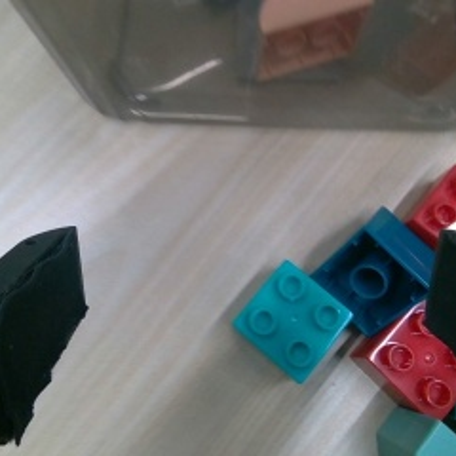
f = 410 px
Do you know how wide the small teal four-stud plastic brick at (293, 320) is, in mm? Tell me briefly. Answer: Looks like 30 millimetres.
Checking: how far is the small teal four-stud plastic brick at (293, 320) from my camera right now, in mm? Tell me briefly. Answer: Roughly 146 millimetres from the viewpoint.
